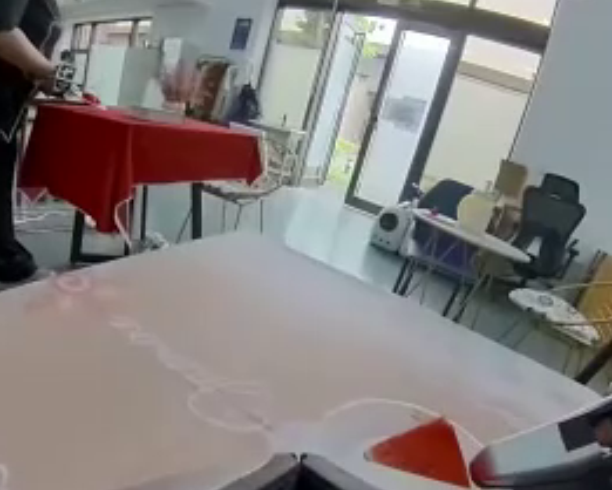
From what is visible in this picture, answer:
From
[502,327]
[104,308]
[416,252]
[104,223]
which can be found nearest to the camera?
[104,308]

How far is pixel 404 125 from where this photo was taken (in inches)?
165.78

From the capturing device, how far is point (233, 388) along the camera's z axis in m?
0.266

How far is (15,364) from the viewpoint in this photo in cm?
21.4

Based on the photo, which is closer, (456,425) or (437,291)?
(456,425)

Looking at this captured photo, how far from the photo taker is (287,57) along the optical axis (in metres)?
4.664

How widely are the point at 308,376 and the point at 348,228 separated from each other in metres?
3.412

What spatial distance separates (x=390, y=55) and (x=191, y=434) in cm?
475.1

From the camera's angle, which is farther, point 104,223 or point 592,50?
point 592,50

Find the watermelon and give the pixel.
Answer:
(430, 451)

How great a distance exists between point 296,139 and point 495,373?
14.751 feet

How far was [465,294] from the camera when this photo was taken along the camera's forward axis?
1.751 metres

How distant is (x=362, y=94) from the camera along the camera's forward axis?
14.611 ft

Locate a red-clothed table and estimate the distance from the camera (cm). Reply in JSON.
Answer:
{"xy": [125, 155], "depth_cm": 103.3}

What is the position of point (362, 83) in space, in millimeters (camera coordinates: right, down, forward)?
(724, -2093, 4426)

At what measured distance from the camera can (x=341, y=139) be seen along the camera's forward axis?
15.419ft

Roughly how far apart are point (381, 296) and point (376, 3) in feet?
15.458

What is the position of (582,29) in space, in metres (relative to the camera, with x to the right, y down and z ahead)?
(2.819, -2.276, 2.898)

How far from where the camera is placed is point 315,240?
3.030 metres
